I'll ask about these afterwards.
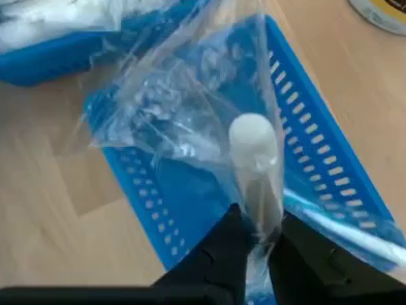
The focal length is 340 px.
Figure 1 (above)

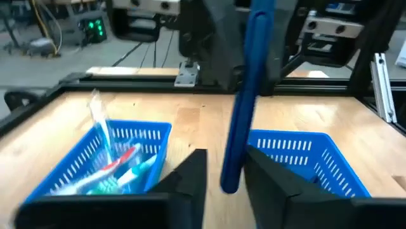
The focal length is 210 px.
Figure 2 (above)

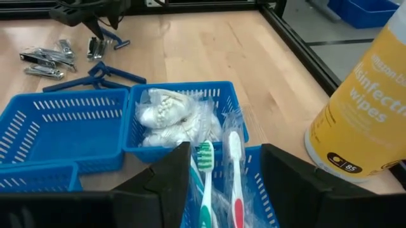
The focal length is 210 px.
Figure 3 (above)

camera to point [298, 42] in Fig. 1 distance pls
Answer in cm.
The depth is 23.7 centimetres.
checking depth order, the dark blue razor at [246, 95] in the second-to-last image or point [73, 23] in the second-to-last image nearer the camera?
It's the dark blue razor at [246, 95] in the second-to-last image.
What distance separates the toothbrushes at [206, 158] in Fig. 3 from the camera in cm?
I'd say 20.2 centimetres.
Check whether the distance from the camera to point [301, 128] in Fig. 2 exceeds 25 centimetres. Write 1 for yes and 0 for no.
1
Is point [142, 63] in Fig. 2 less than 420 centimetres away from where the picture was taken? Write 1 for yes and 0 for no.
1
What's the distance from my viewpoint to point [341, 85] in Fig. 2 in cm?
Roughly 51.6 centimetres from the viewpoint.
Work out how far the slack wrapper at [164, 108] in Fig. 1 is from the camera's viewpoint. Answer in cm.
Roughly 17.3 centimetres.
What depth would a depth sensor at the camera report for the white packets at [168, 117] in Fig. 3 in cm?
The camera is 23.8 centimetres from the white packets at [168, 117] in Fig. 3.
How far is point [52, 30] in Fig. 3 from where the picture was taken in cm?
Around 47.9 centimetres.
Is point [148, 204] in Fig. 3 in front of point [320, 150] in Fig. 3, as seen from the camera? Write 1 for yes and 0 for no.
1
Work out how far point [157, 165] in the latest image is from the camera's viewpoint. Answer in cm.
The camera is 7.6 centimetres from point [157, 165] in the latest image.
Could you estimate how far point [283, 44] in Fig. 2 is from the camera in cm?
9.5 centimetres, roughly.
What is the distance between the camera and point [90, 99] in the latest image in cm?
I'd say 29.7 centimetres.
